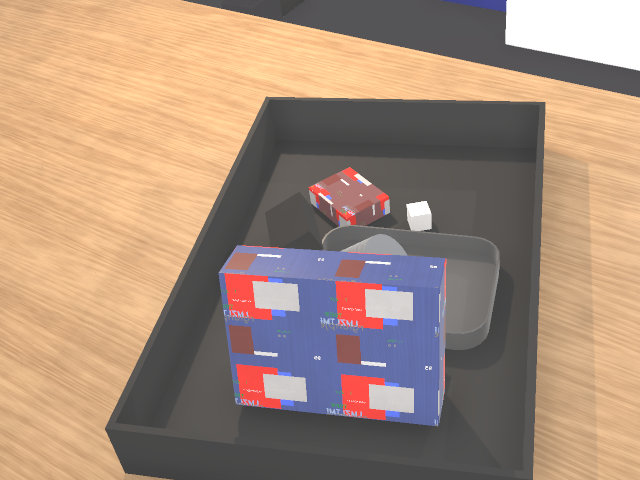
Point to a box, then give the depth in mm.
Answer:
(349,199), 1109 mm

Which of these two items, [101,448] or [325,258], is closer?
[325,258]

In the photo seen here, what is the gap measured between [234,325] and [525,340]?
0.325 metres

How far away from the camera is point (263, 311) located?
826 millimetres

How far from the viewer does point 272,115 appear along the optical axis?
1.258m

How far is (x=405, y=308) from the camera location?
0.786 meters

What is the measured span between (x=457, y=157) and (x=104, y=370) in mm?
567

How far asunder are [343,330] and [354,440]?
4.88 inches

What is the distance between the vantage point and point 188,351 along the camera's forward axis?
3.199 feet

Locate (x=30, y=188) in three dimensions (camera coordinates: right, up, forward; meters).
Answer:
(-0.435, 0.077, 1.267)

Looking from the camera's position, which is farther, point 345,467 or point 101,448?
point 101,448

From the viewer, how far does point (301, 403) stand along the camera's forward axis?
0.870 meters

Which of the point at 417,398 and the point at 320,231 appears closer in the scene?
the point at 417,398

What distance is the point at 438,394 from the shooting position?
824 millimetres

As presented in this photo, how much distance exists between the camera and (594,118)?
1.242 metres

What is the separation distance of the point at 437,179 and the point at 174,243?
37.0 cm

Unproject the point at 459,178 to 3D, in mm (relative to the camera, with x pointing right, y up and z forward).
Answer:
(192, 85, 1164)

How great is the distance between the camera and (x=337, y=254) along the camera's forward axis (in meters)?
0.836

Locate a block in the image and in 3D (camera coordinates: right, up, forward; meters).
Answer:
(293, 225), at (-0.033, 0.018, 1.047)
